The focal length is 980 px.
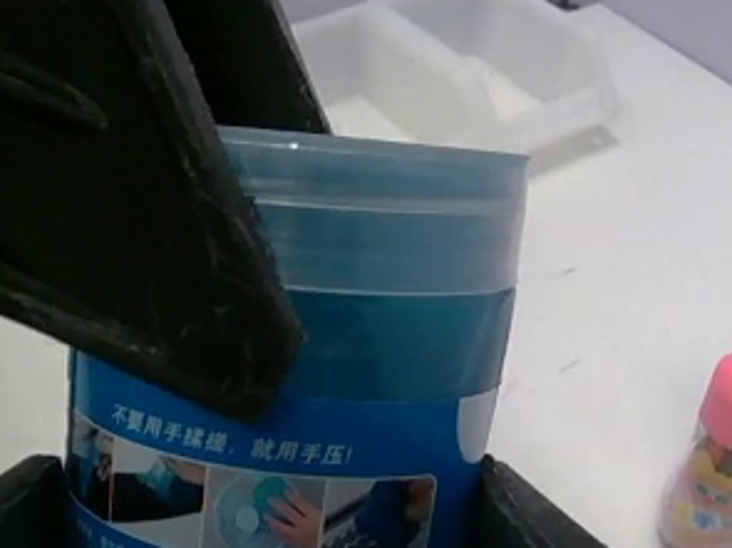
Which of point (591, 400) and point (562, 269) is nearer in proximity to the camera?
point (591, 400)

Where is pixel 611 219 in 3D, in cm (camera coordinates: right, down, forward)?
(17.7, -3.8, 72.3)

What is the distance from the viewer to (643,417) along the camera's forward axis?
0.58 m

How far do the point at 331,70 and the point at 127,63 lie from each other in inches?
28.40

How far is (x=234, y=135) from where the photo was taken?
0.11m

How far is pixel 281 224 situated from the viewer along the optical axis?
11.4cm

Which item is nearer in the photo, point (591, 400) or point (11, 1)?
point (11, 1)

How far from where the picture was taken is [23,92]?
4.20 inches

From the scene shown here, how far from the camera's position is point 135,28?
4.14 inches

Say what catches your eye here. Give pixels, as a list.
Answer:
- tray [480, 55]

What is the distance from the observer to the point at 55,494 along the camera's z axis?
0.13m

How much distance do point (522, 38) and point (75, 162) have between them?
77.3cm

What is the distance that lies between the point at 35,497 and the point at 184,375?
34mm

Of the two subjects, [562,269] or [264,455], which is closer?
[264,455]

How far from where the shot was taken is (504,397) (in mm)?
595

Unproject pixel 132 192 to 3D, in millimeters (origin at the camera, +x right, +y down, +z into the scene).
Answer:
(-26, -9, 107)

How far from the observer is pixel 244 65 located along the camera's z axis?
17.2 centimetres

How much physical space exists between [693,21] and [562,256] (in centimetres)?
30.5
